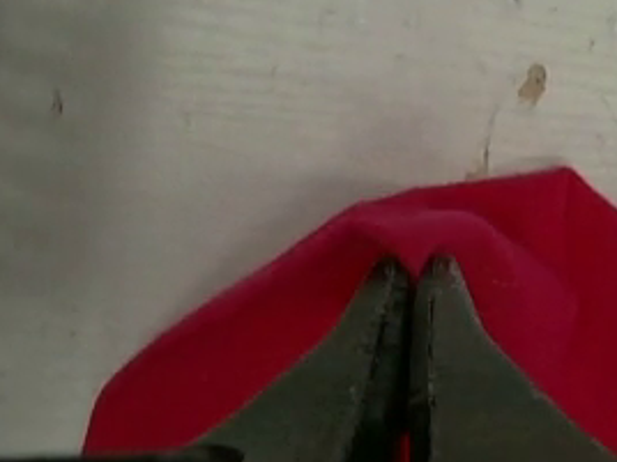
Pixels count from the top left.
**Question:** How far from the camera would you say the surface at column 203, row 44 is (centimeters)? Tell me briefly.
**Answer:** 20.3cm, roughly.

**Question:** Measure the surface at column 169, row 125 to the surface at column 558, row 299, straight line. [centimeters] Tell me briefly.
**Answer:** My estimate is 9.5cm.

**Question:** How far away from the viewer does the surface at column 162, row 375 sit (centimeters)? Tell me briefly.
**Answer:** 20.9cm.

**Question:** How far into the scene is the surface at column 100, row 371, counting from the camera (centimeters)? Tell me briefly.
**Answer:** Roughly 21.8cm from the viewpoint.

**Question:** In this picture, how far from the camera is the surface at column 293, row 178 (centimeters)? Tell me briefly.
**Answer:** Approximately 20.6cm.

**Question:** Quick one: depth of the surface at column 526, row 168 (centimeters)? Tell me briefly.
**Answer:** Roughly 19.9cm.

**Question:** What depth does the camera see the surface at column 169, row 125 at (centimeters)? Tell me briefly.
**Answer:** Approximately 20.7cm.

